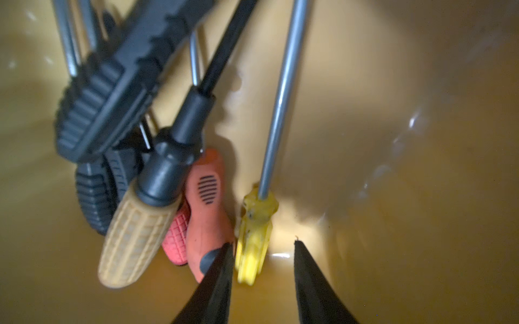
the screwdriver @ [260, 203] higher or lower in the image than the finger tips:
higher
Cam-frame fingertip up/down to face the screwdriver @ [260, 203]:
up
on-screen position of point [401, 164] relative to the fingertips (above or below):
above
